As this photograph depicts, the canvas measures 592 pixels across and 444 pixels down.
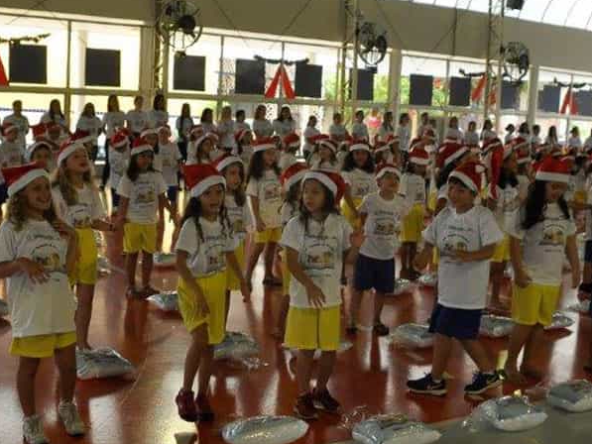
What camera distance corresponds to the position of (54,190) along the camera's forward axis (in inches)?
233

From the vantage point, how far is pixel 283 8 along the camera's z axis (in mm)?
21622

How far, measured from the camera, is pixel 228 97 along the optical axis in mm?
21269

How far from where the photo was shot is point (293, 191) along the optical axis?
7.09 m

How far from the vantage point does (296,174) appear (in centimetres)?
706

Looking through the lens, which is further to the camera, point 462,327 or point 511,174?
point 511,174

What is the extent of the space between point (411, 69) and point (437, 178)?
16.2 metres

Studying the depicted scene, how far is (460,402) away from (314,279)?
148cm

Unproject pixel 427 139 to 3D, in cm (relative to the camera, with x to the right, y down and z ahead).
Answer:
(221, -138, 1467)

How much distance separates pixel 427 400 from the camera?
19.3 ft

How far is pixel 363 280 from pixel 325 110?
16.6m

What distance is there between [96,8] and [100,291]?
11.5 m

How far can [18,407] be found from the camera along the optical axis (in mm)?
5356

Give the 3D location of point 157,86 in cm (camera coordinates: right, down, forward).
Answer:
(-304, -296, 1911)

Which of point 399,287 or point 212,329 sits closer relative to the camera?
point 212,329

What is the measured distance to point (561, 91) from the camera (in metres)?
29.4

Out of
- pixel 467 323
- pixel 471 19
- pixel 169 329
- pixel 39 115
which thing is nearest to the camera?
pixel 467 323

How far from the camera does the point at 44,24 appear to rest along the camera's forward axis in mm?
18824

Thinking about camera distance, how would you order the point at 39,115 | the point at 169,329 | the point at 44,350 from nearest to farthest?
the point at 44,350, the point at 169,329, the point at 39,115

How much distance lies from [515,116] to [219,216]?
951 inches

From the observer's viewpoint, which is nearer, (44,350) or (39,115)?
(44,350)

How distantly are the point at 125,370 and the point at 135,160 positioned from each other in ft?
7.45

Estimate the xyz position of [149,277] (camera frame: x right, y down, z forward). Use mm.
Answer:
(-1430, 546, 8447)
